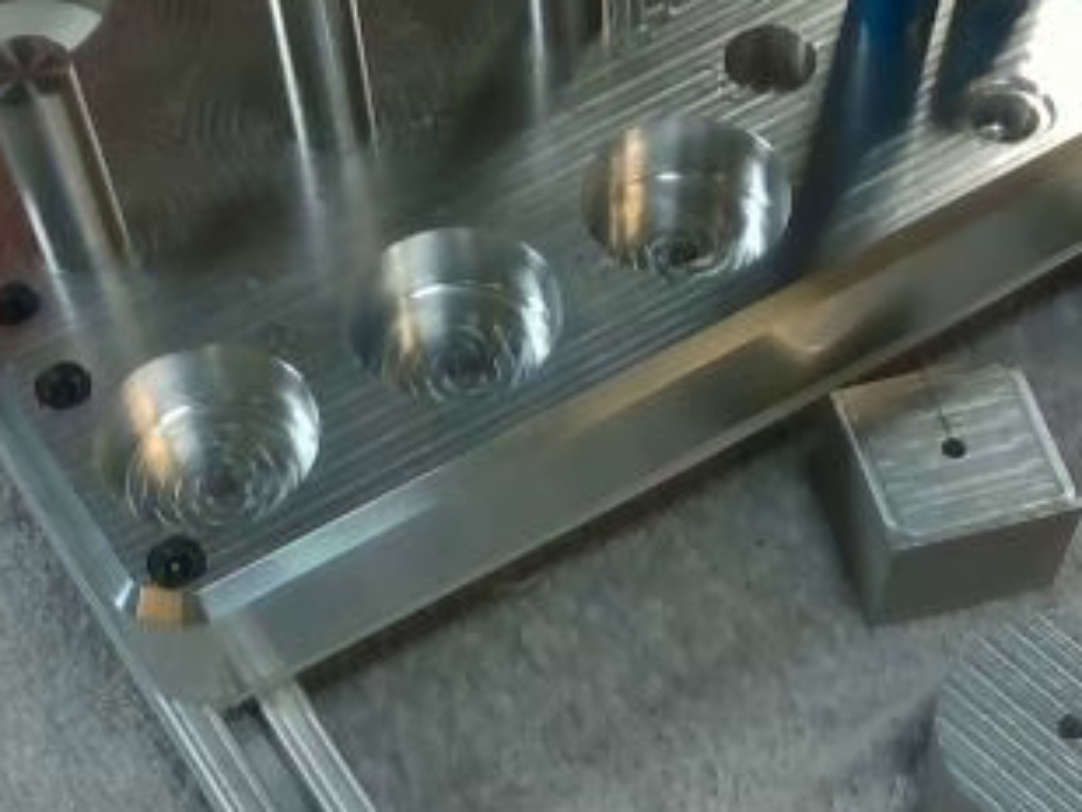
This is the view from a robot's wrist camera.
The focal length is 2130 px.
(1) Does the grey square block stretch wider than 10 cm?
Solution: no
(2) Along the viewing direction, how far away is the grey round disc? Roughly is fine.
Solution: around 38 cm
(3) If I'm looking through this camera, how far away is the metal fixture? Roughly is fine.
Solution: around 40 cm
